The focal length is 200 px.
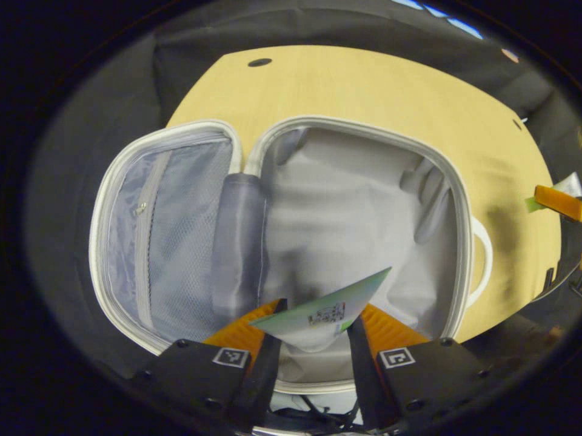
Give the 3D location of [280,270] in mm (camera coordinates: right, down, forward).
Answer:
(-12, 65, 203)

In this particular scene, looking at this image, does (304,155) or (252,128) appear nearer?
(304,155)

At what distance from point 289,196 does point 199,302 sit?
0.543 feet

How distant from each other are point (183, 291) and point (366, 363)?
7.31 inches

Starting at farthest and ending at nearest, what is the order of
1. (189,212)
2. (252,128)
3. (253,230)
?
(252,128)
(189,212)
(253,230)

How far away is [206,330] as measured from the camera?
0.157 metres

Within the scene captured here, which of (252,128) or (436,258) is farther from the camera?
(252,128)

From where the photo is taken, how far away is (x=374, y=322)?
0.318 ft

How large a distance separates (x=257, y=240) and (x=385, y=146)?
0.563ft

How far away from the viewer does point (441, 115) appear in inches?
10.37

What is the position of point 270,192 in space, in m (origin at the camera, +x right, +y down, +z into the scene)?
(-0.022, -0.029, 0.199)

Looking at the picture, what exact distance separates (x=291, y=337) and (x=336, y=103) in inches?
14.62

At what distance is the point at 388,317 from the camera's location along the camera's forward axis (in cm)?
10.0

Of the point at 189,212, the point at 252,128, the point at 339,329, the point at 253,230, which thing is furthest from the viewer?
the point at 252,128

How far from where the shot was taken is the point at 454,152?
246 mm

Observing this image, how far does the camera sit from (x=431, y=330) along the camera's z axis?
0.156 m

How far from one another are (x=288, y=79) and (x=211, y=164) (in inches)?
11.51

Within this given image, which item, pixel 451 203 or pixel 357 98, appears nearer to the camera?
pixel 451 203

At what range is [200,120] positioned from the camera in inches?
7.54

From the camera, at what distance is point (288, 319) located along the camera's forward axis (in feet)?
0.267

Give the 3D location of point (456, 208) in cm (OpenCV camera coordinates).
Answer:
(17.6, -1.4, 15.3)

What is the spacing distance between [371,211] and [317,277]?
0.350 feet

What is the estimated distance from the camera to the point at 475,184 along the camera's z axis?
0.761 feet
